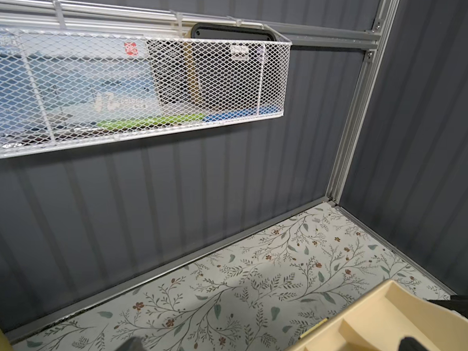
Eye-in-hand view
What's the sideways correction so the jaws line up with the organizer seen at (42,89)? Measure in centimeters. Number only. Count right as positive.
-24.7
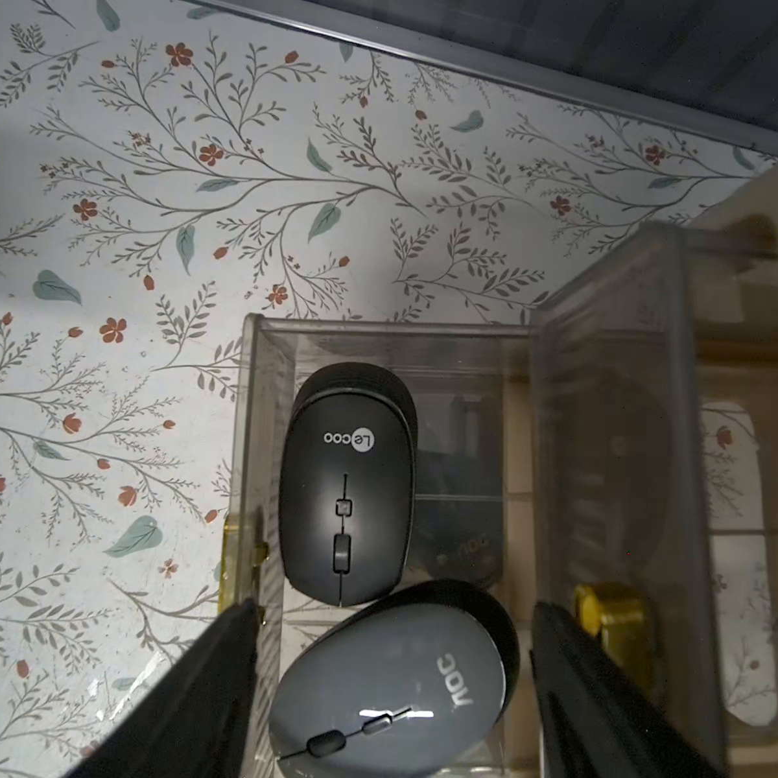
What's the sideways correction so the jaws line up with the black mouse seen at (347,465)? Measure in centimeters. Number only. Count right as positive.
-2.1
